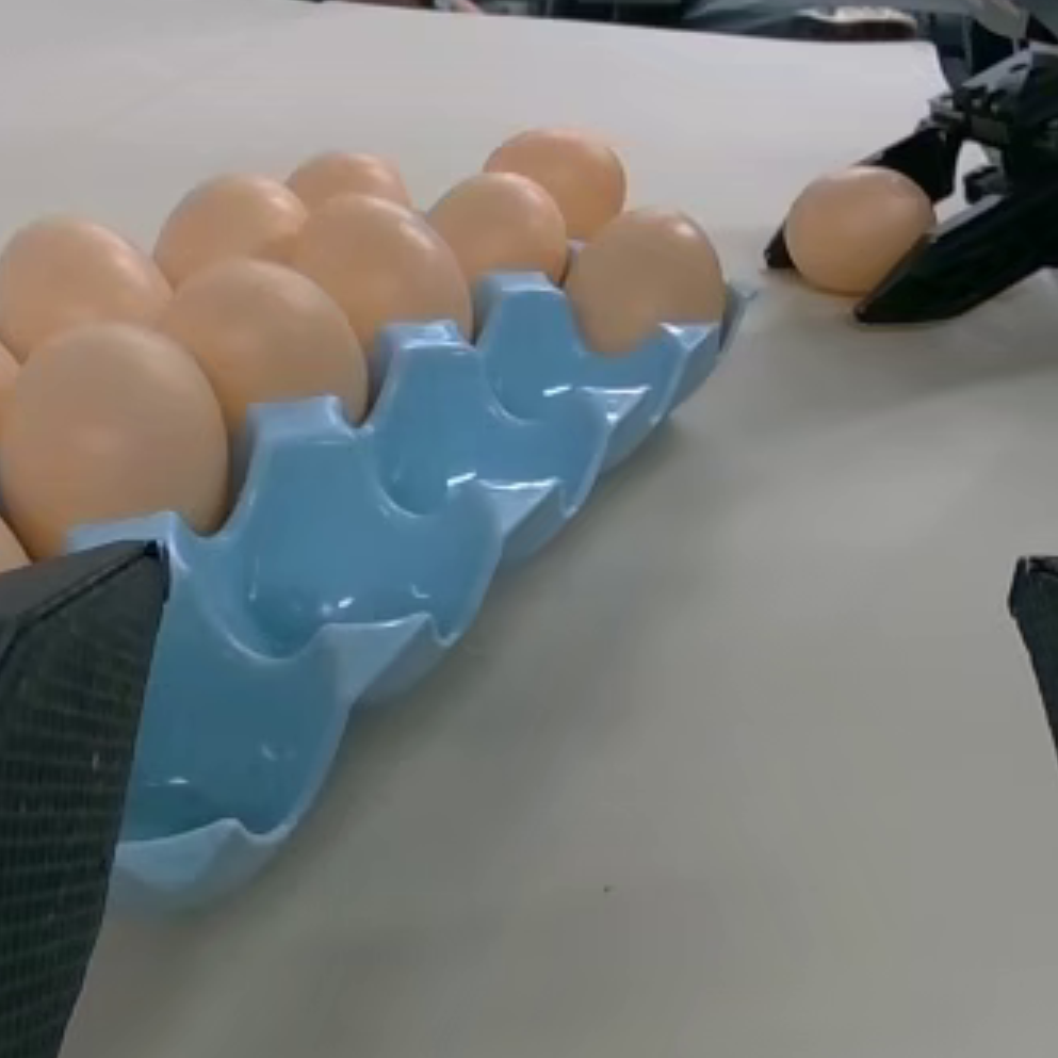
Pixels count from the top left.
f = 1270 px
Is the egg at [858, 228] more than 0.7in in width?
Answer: yes
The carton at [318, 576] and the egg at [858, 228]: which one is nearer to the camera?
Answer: The carton is in front.
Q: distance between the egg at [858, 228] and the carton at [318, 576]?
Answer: I'd say 243mm.
